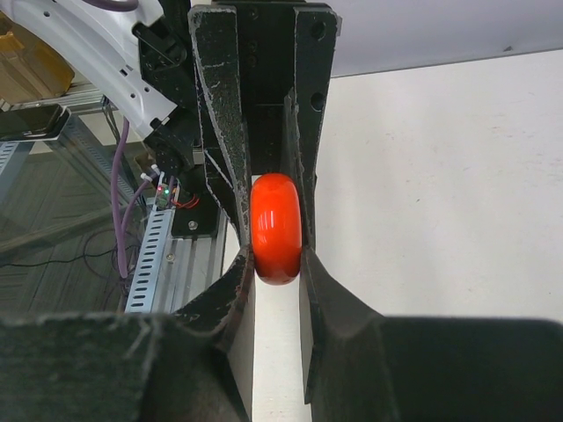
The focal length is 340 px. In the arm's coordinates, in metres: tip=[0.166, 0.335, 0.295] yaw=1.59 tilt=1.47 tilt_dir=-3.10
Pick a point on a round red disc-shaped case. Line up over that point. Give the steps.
Round red disc-shaped case: at (274, 200)
Spot straight below the gripper: (279, 253)
Gap right in the picture ≈ 0.002 m
Gap up in the picture ≈ 0.010 m
Picture right, in the arm's axes = (cos(yaw), sin(yaw)) = (cos(1.59), sin(1.59)) = (-0.019, 1.000)
Picture up, in the arm's axes = (-sin(yaw), cos(yaw)) = (-1.000, -0.019)
Move = gap right × picture right + gap up × picture up = 0.002 × (-0.019, 1.000) + 0.010 × (-1.000, -0.019) = (-0.010, 0.002) m
Goal = tip + move = (0.166, 0.335) + (-0.010, 0.002) = (0.156, 0.337) m
Length of the move = √((-0.010)² + 0.002²) = 0.010 m
Lined up before the move (within 0.02 m)? 0.010 < 0.02, so yes
